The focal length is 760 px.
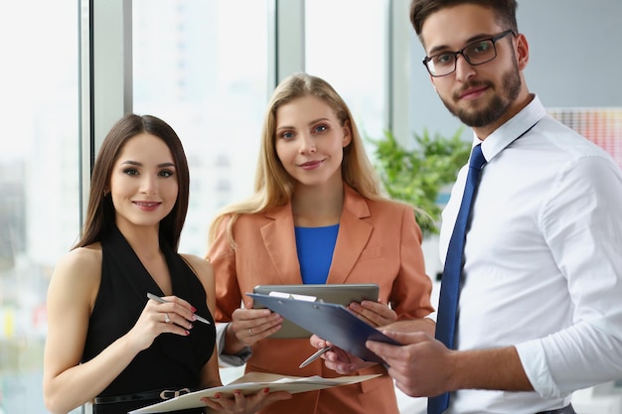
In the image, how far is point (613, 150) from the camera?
5.38 m

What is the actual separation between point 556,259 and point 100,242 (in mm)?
1215

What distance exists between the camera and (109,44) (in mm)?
2725

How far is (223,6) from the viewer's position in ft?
12.2

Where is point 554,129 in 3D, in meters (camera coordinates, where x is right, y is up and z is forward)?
(0.58, 0.18, 1.81)

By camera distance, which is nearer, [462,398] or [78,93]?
[462,398]

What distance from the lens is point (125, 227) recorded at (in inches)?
85.7

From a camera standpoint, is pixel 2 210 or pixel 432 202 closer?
pixel 2 210

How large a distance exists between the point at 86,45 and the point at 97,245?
3.05ft

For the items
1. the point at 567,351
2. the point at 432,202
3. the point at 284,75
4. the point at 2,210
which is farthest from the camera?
the point at 432,202

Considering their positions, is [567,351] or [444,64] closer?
[567,351]

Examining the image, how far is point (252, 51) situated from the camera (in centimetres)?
400

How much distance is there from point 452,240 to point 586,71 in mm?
4064

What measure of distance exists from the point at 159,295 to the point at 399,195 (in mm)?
3322

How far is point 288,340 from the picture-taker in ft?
7.99

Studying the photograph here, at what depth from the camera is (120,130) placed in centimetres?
217

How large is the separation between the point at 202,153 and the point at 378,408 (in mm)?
1569

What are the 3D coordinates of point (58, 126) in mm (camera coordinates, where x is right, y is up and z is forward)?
(-874, 278, 2639)

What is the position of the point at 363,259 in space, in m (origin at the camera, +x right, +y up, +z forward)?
(0.17, -0.17, 2.45)

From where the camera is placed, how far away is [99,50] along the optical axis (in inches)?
107

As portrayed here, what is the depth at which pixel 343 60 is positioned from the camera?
532 centimetres

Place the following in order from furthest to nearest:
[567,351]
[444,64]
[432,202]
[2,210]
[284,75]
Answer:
[432,202], [284,75], [2,210], [444,64], [567,351]

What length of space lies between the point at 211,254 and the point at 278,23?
6.68 ft
